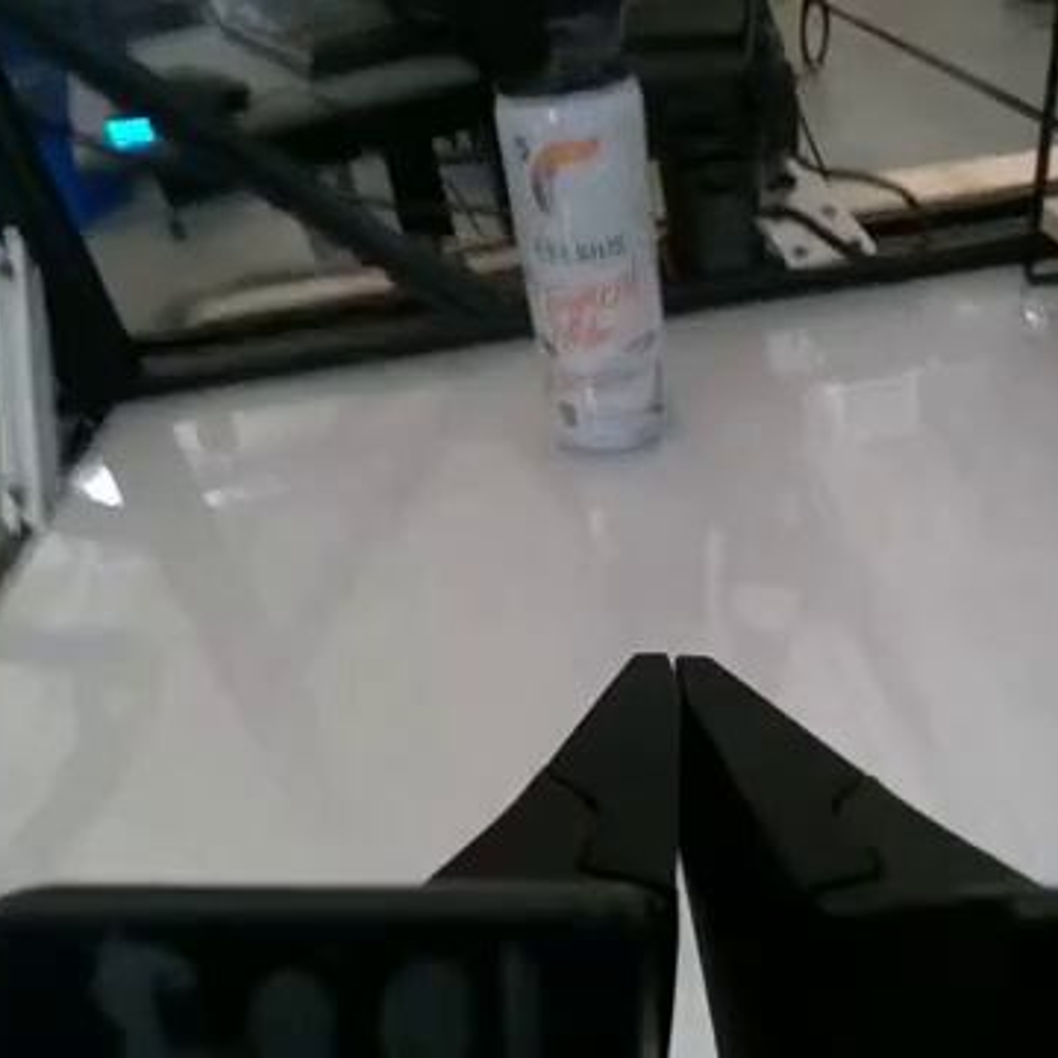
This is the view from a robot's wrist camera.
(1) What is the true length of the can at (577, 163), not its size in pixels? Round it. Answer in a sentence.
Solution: That's around 0.15 m.
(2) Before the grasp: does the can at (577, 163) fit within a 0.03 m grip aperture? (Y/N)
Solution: N
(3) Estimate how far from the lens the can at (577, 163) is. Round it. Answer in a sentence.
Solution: It's roughly 0.35 m from the lens.
